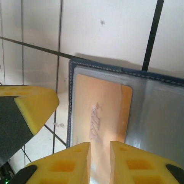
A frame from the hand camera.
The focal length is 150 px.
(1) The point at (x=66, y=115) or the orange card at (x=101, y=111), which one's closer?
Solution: the orange card at (x=101, y=111)
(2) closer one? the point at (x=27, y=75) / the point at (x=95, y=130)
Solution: the point at (x=95, y=130)
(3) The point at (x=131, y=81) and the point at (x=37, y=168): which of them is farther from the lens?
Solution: the point at (x=131, y=81)
